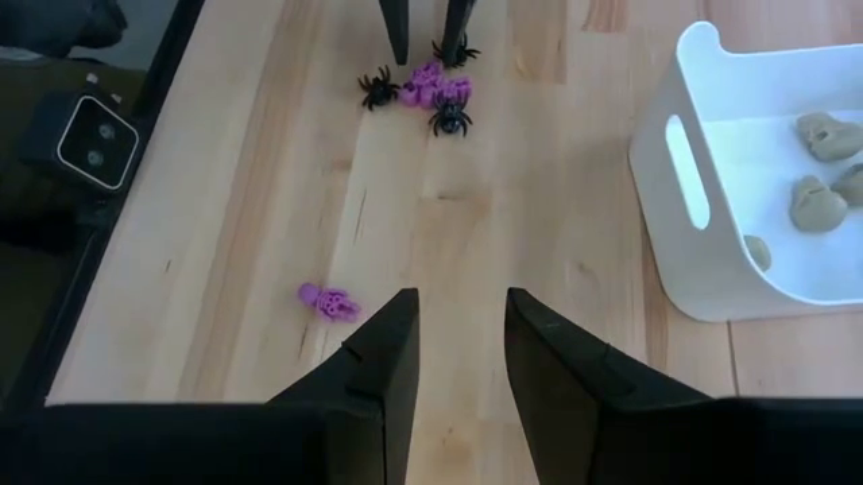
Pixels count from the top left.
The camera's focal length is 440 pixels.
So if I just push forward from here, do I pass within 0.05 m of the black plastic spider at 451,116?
Yes
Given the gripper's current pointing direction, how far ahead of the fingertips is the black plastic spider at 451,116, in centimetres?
Close to 19.6 cm.
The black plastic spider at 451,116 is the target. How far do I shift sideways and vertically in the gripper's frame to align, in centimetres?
You'd move 0.3 cm to the right and 3.1 cm up.
